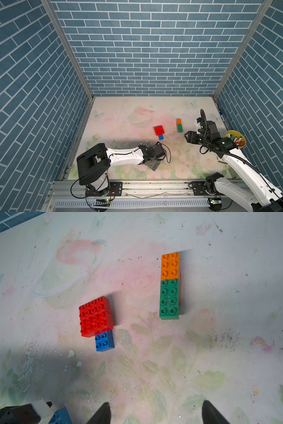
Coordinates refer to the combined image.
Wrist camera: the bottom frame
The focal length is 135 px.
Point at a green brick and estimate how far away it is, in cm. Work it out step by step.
Pixel: (168, 299)
Edges: (168, 319), (169, 279)
Span in pixels = √((169 - 168)² + (319 - 279)²) = 40 px
Physical span ≈ 6.6 cm
Depth = focal length · physical span / span in pixels = 135 · 6.6 / 40 = 22.3 cm
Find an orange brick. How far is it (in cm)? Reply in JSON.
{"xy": [170, 265], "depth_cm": 24.1}
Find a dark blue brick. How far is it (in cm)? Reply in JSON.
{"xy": [104, 341], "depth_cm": 27.7}
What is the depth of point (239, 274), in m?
0.241
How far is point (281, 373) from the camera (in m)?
0.198
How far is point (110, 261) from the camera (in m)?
0.343
